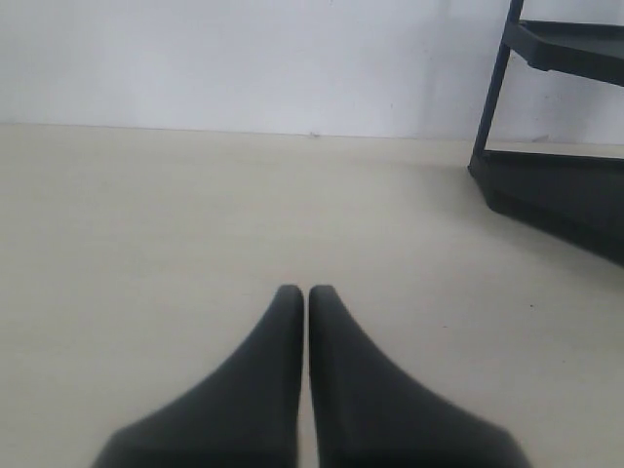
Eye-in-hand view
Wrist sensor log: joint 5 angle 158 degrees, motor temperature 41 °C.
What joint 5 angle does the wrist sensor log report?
158 degrees
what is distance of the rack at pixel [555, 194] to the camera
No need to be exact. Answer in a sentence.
I'd say 0.41 m.
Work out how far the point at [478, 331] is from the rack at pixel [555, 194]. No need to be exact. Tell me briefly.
About 0.18 m, straight-line.
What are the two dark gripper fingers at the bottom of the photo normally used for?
Grasping and holding objects
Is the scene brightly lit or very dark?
Brightly lit
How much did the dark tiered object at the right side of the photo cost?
I can't tell its price from a photo.
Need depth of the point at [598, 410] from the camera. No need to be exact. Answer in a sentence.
The point at [598, 410] sits about 0.24 m away.
